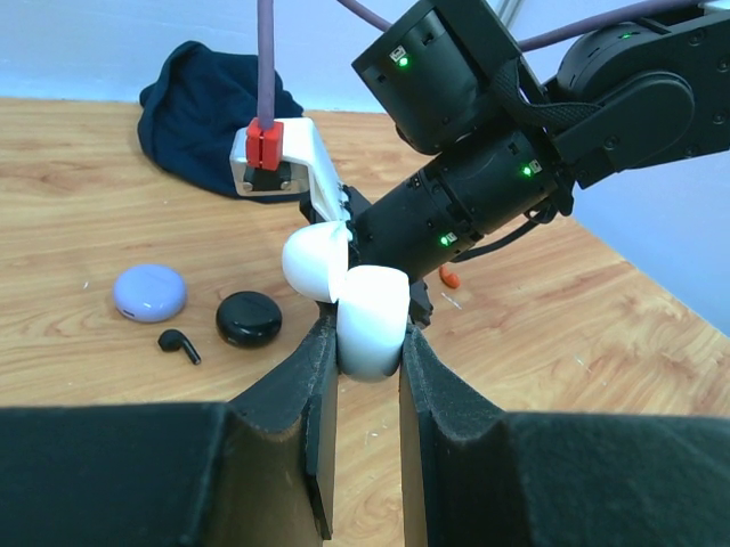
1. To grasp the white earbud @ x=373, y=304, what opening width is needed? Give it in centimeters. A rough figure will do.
2 cm.
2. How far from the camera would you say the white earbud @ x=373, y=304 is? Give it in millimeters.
119 mm.
